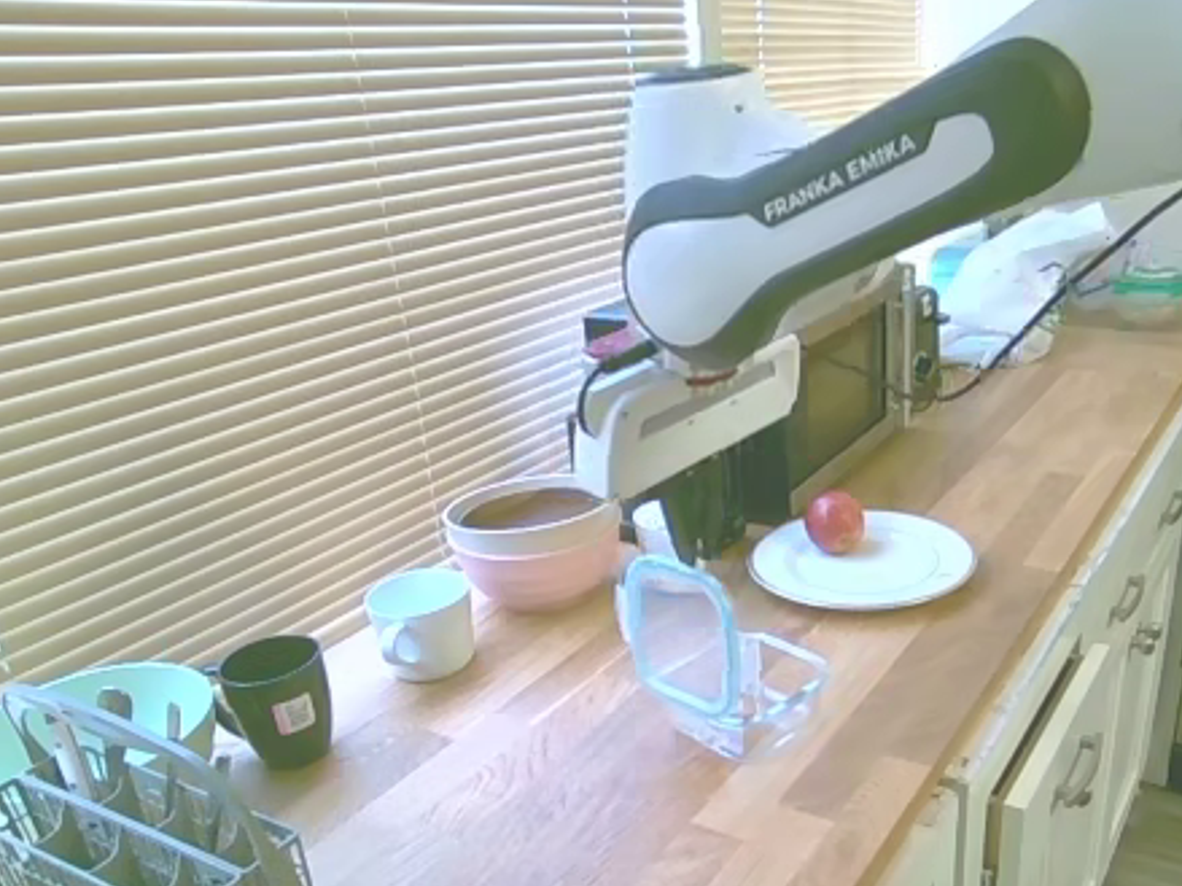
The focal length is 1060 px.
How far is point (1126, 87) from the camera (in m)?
0.419
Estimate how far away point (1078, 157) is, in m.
0.434
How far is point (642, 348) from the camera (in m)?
0.686
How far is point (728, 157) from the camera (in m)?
0.611
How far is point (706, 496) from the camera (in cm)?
78.9
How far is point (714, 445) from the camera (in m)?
0.758
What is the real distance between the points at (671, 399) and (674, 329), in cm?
15.6
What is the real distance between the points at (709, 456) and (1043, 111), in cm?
38.6
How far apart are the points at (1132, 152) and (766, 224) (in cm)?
16.1
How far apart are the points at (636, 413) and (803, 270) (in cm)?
20.7
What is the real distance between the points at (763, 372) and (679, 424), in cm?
9.0
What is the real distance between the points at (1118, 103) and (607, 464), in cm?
36.6
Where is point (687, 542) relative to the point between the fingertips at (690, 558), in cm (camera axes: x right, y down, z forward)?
-0.1, -1.2, -2.4
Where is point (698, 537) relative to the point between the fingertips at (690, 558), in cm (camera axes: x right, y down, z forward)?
0.7, -1.6, -2.4
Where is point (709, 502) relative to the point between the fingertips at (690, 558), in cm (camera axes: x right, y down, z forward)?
1.5, -4.2, -3.2
